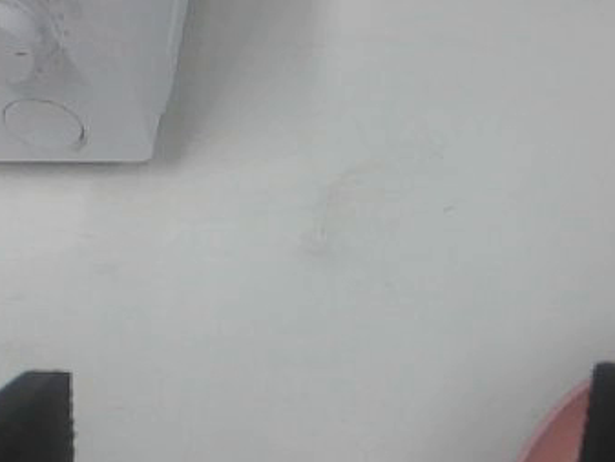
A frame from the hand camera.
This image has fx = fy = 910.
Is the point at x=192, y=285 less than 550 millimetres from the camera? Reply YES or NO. YES
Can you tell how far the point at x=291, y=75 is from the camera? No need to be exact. 493 millimetres
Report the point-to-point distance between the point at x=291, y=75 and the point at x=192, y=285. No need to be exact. 138 millimetres
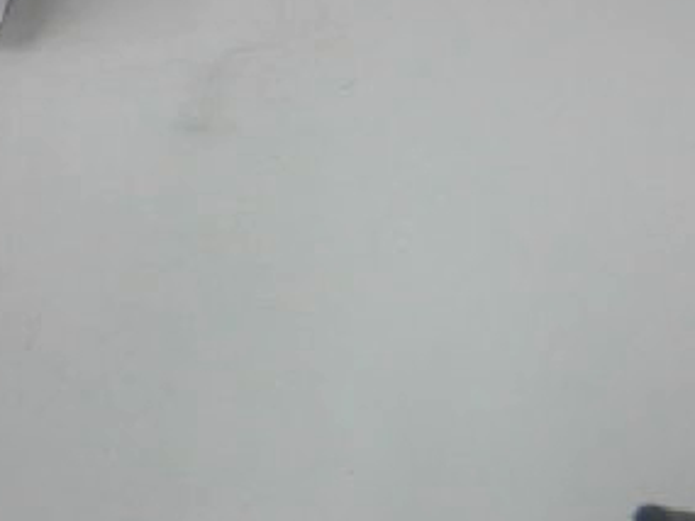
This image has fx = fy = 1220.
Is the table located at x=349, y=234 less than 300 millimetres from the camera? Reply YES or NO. NO
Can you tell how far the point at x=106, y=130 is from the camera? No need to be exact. 489 millimetres
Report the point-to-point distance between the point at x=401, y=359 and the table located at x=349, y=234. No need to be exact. 60 millimetres
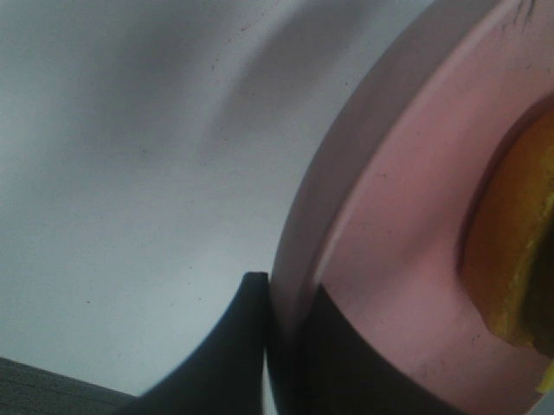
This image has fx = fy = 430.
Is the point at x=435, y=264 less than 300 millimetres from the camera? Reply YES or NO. YES
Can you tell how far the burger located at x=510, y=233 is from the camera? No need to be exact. 145 millimetres
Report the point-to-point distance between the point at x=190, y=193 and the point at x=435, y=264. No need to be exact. 104 millimetres
